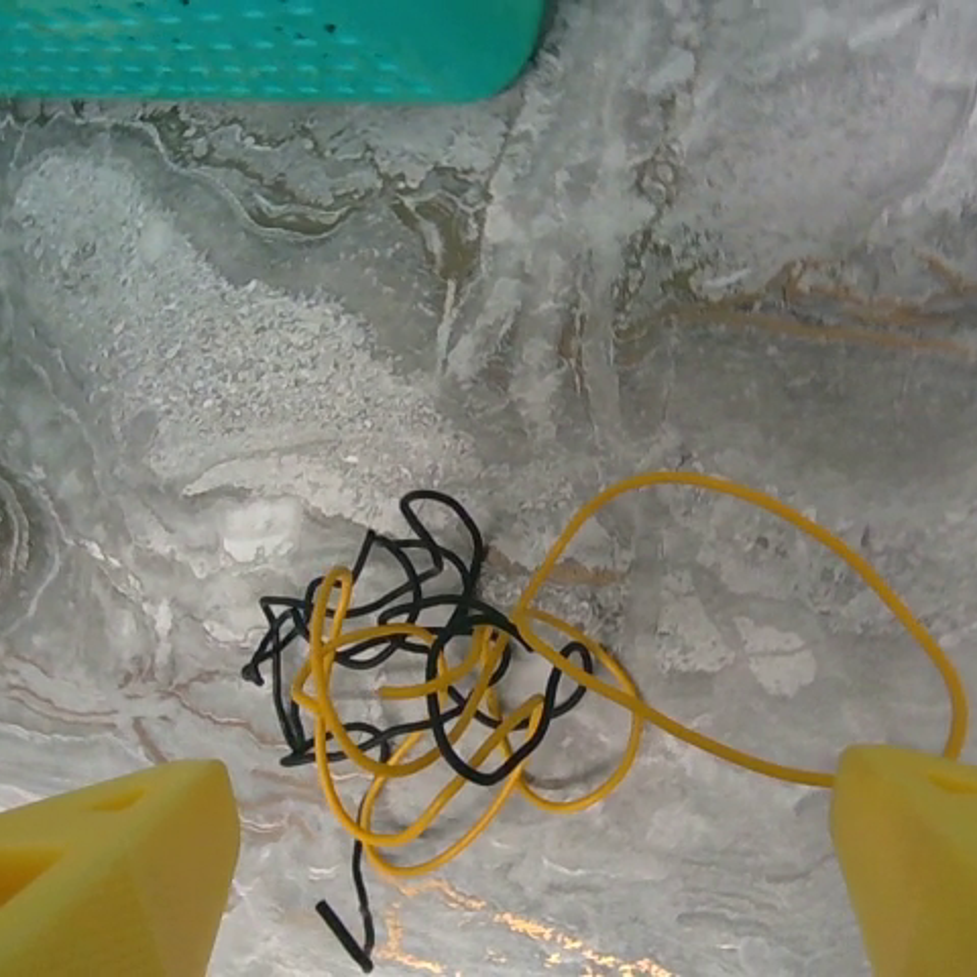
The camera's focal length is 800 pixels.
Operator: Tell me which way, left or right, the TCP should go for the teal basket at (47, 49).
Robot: left
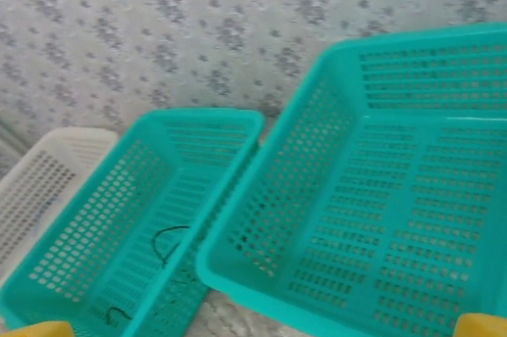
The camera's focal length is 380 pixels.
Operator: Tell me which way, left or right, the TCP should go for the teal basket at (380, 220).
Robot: right
